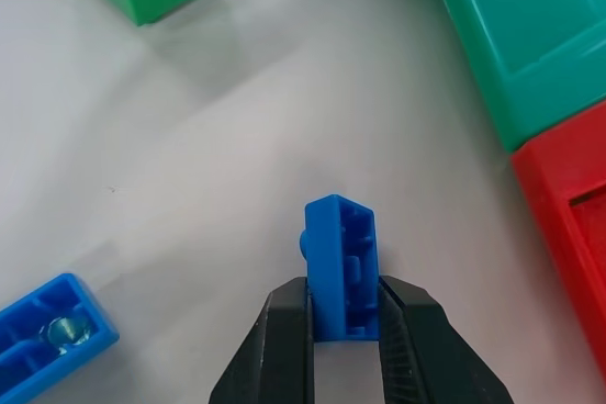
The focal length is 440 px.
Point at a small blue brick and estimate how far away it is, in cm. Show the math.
Position in the image: (343, 267)
Edges: (335, 194), (344, 339)
Size in pixels = √((344 - 335)² + (339 - 194)²) = 145 px
True size ≈ 3.1 cm
Depth = focal length × true size / size in pixels = 440 × 3.1 / 145 = 9.4 cm
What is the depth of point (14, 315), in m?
0.090
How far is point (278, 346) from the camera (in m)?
0.071
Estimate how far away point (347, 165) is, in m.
0.124
